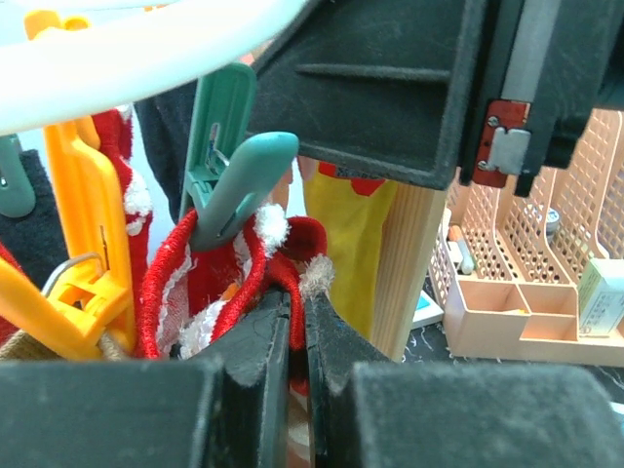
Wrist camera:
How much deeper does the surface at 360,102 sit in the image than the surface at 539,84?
About 27mm.

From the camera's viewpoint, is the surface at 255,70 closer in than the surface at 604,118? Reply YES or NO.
YES.

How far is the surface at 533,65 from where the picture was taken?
About 85mm.

